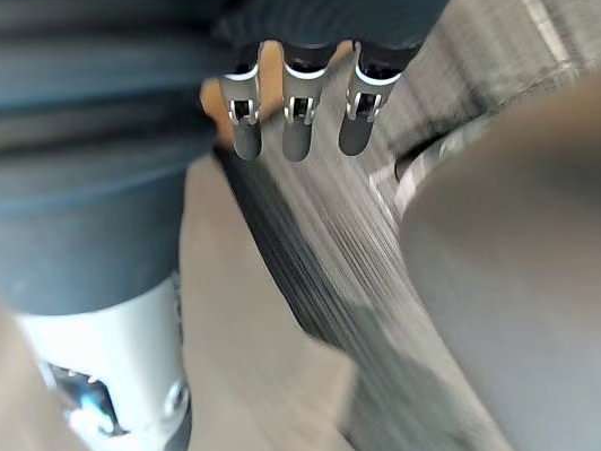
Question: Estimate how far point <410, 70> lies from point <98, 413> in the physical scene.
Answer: Approx. 63.9cm

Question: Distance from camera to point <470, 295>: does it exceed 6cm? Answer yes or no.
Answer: Yes

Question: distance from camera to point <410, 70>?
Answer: Approx. 59.7cm

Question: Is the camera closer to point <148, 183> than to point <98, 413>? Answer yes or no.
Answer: Yes

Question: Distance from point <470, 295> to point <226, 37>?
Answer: Approx. 10.4cm

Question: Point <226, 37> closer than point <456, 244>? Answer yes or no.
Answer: Yes

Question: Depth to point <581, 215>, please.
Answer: Approx. 8.9cm

